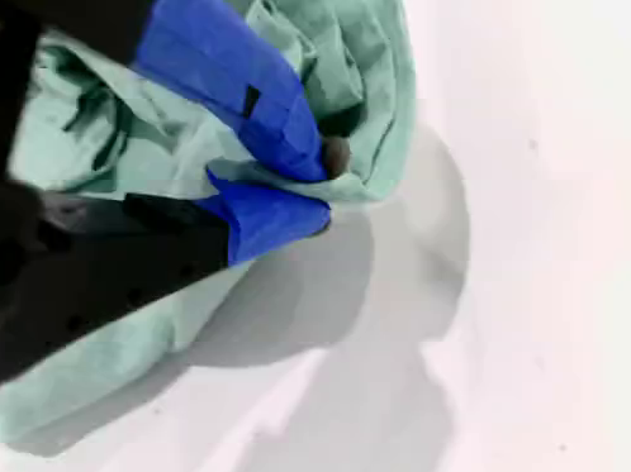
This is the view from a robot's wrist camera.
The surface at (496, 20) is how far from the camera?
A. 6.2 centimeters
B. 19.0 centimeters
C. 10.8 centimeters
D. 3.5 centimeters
B. 19.0 centimeters
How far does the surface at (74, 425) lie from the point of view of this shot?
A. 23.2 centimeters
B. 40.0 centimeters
A. 23.2 centimeters
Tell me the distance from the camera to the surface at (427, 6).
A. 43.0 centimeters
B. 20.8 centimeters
B. 20.8 centimeters
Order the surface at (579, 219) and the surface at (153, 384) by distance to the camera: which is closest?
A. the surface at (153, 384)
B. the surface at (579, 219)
B. the surface at (579, 219)
